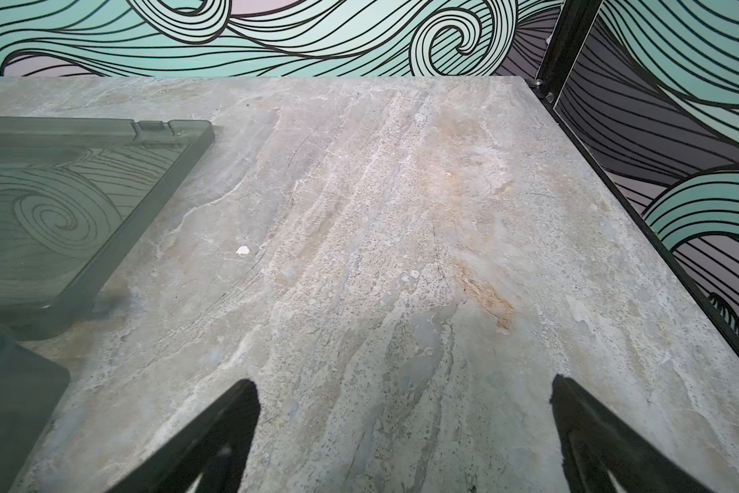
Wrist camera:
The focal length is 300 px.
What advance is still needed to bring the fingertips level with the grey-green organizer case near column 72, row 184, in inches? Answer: Approx. 6.5 inches.
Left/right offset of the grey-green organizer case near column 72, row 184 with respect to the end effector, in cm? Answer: That's 25.9 centimetres left.
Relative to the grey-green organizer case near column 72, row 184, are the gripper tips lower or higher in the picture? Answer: In the picture, the gripper tips appear lower than the grey-green organizer case near column 72, row 184.
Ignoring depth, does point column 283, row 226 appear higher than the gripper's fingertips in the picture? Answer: Yes.
